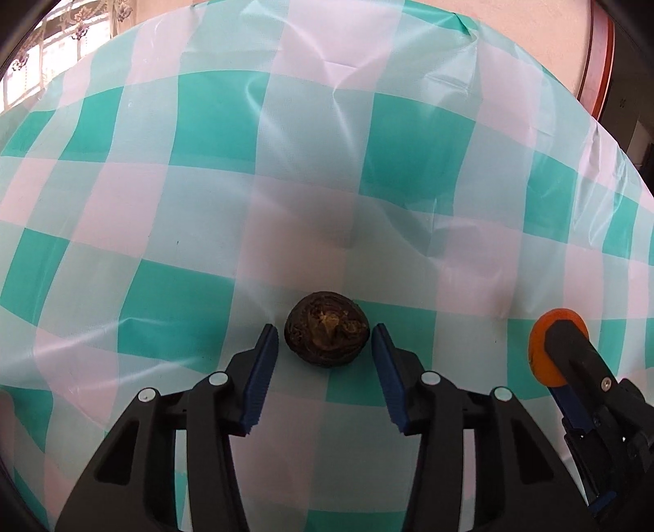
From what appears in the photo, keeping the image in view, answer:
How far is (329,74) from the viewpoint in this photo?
0.097 meters

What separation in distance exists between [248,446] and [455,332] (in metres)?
0.126

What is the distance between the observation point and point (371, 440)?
98 millimetres

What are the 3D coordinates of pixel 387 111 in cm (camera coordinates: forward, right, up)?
(10.3, 3.0, 7.7)

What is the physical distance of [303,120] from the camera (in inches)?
4.28

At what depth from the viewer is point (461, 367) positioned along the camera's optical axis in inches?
4.77

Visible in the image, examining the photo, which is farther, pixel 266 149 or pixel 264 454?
pixel 266 149

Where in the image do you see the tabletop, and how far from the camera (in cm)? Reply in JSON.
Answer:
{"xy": [204, 205], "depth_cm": 12.2}

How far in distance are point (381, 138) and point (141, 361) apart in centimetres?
16.6

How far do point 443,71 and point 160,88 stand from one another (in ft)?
0.511

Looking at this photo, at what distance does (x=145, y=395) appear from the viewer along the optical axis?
0.060 metres

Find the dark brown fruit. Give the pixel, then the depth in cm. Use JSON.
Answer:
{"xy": [327, 340], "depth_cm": 10.7}

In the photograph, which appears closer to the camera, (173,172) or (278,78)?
(278,78)

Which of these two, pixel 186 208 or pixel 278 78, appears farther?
pixel 186 208

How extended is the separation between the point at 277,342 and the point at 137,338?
7.3 centimetres

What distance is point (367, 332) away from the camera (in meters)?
0.115

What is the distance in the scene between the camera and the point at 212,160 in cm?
11.7

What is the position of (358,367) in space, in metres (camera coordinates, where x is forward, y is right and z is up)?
(0.119, 0.016, -0.049)

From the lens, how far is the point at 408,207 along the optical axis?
0.127 meters
